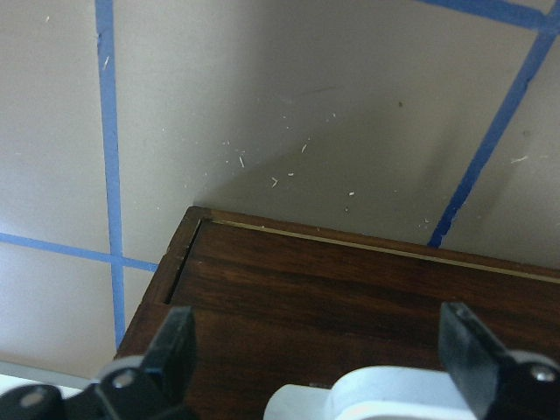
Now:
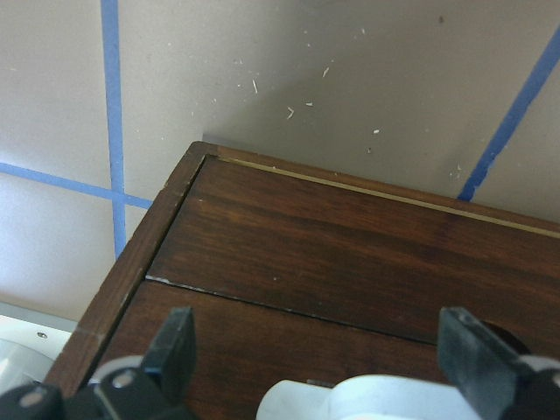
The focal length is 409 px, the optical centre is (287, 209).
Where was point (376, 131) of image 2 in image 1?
[351, 193]
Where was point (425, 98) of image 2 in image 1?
[392, 165]
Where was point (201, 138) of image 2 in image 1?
[195, 204]
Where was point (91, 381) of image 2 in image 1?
on the gripper
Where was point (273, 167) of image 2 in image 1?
[262, 226]
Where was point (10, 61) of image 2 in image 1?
[14, 148]
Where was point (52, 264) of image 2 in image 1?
[52, 323]
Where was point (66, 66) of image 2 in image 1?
[67, 151]
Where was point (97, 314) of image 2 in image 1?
hidden
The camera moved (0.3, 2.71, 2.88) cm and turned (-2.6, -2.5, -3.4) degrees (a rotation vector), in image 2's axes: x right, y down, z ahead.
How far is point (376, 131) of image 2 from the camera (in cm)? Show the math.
Match in image 1: (351, 193)
Lens distortion: small
With the camera's turn undone = (351, 193) rotated by (2.6, 2.5, 3.4) degrees = (371, 179)
Parallax in y = 179 − 131 = 48 px
Pixels from centre = 179 − 209 = -30 px
Depth = (focal length × move down − pixels from centre × move ahead) ÷ parallax = (409 × 2.71 − (-30) × 2.88) ÷ 48 = (1108.39 − (-86.4)) ÷ 48 = 1194.79 ÷ 48 = 24.9 cm
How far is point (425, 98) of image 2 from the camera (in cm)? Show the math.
Match in image 1: (392, 165)
Lens distortion: small
With the camera's turn undone = (392, 165) rotated by (2.6, 2.5, 3.4) degrees = (415, 152)
Parallax in y = 152 − 98 = 54 px
Pixels from centre = 152 − 209 = -57 px
Depth = (focal length × move down − pixels from centre × move ahead) ÷ parallax = (409 × 2.71 − (-57) × 2.88) ÷ 54 = (1108.39 − (-164.16)) ÷ 54 = 1272.55 ÷ 54 = 23.6 cm
